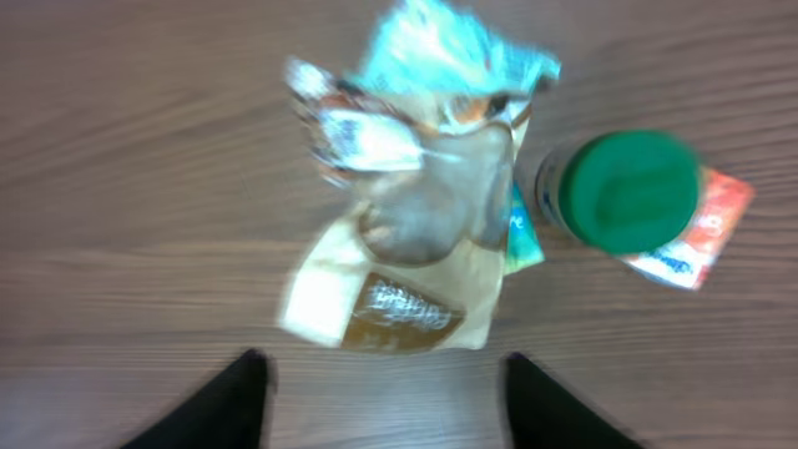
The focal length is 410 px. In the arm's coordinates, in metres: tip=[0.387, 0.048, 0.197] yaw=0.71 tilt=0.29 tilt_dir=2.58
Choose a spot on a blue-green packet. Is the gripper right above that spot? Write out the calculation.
Blue-green packet: at (525, 256)
Going straight down, the gripper lands at: (420, 235)
Offset right in the picture ~ 0.067 m
Offset up in the picture ~ -0.011 m
Picture right, in the arm's axes = (cos(yaw), sin(yaw)) = (cos(0.71), sin(0.71)) = (0.758, 0.652)
Picture up, in the arm's axes = (-sin(yaw), cos(yaw)) = (-0.652, 0.758)
Move = offset right * picture right + offset up * picture up = 0.067 * (0.758, 0.652) + (-0.011) * (-0.652, 0.758) = (0.058, 0.035) m
Target = tip + move = (0.387, 0.048) + (0.058, 0.035) = (0.445, 0.083) m
Length of the move = sqrt(0.058**2 + 0.035**2) = 0.068 m
Lined up (within 0.02 m)? 0.068 >= 0.02, so no
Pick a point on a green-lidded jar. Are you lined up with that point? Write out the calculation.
Green-lidded jar: at (619, 186)
Going straight down, the gripper lands at: (420, 235)
Offset right in the picture ~ 0.097 m
Offset up in the picture ~ 0.038 m
Picture right, in the arm's axes = (cos(yaw), sin(yaw)) = (cos(0.71), sin(0.71)) = (0.758, 0.652)
Picture up, in the arm's axes = (-sin(yaw), cos(yaw)) = (-0.652, 0.758)
Move = offset right * picture right + offset up * picture up = 0.097 * (0.758, 0.652) + 0.038 * (-0.652, 0.758) = (0.049, 0.092) m
Target = tip + move = (0.387, 0.048) + (0.049, 0.092) = (0.436, 0.140) m
Length of the move = sqrt(0.049**2 + 0.092**2) = 0.104 m
Lined up (within 0.02 m)? 0.104 >= 0.02, so no
